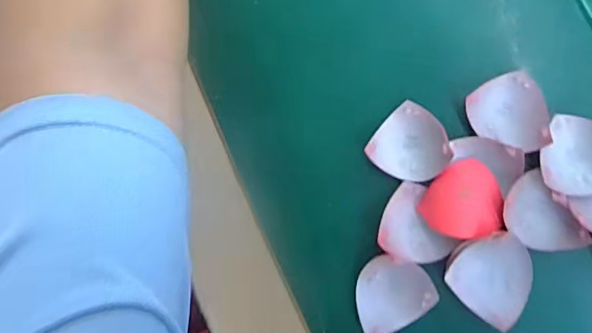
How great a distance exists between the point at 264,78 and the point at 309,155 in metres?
0.075

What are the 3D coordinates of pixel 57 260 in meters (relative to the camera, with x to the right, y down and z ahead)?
(-0.089, 0.034, 0.212)

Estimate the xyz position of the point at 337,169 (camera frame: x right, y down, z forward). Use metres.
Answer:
(0.037, 0.001, 0.424)

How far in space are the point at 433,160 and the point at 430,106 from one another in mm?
49

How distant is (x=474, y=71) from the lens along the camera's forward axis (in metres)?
0.376

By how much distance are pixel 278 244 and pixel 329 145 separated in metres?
0.091

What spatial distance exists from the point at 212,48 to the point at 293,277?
199 mm

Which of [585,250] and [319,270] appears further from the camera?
[319,270]

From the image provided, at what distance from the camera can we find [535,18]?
14.52 inches

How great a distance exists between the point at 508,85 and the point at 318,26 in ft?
0.534

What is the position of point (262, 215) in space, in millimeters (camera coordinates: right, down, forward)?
(-26, 38, 430)

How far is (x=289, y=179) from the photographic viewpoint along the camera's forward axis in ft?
1.409

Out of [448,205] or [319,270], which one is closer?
[448,205]

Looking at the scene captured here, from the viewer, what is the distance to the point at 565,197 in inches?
12.80

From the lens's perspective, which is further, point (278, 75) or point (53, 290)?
point (278, 75)

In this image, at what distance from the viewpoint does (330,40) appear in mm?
409

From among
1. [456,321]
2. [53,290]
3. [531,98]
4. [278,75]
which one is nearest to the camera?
[53,290]

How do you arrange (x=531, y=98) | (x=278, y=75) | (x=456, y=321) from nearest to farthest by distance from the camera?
1. (x=531, y=98)
2. (x=456, y=321)
3. (x=278, y=75)

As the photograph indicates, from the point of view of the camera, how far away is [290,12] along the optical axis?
0.411m

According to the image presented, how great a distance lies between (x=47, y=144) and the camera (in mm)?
223

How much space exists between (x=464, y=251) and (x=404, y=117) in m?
0.109

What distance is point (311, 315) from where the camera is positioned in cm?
41.7

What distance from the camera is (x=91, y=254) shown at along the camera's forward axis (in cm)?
21.3
